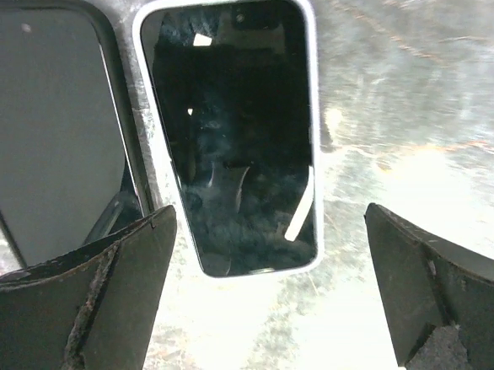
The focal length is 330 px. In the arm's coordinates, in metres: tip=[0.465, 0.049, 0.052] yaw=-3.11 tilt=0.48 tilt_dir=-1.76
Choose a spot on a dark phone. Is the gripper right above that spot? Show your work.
Dark phone: at (60, 125)
Going straight down, the gripper lands at: (266, 185)
Error right in the image: about -0.092 m
Error up in the image: about 0.037 m
Image right, in the arm's axes = (cos(yaw), sin(yaw)) = (cos(-3.11), sin(-3.11)) = (-1.000, -0.032)
Image up, in the arm's axes = (-sin(yaw), cos(yaw)) = (0.032, -1.000)
Move = error right * image right + error up * image up = -0.092 * (-1.000, -0.032) + 0.037 * (0.032, -1.000) = (0.093, -0.034) m
Target = tip + move = (0.465, 0.049) + (0.093, -0.034) = (0.558, 0.015) m
Distance to move = sqrt(0.093^2 + (-0.034)^2) = 0.099 m
Lined up (within 0.02 m)? 0.099 >= 0.02, so no
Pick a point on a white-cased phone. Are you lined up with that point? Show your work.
White-cased phone: at (232, 134)
Going straight down, the gripper lands at: (266, 185)
Error right in the image: about -0.015 m
Error up in the image: about 0.028 m
Image right, in the arm's axes = (cos(yaw), sin(yaw)) = (cos(-3.11), sin(-3.11)) = (-1.000, -0.032)
Image up, in the arm's axes = (-sin(yaw), cos(yaw)) = (0.032, -1.000)
Move = error right * image right + error up * image up = -0.015 * (-1.000, -0.032) + 0.028 * (0.032, -1.000) = (0.016, -0.028) m
Target = tip + move = (0.465, 0.049) + (0.016, -0.028) = (0.481, 0.021) m
Distance to move = sqrt(0.016^2 + (-0.028)^2) = 0.032 m
Lined up (within 0.02 m)? 0.032 >= 0.02, so no
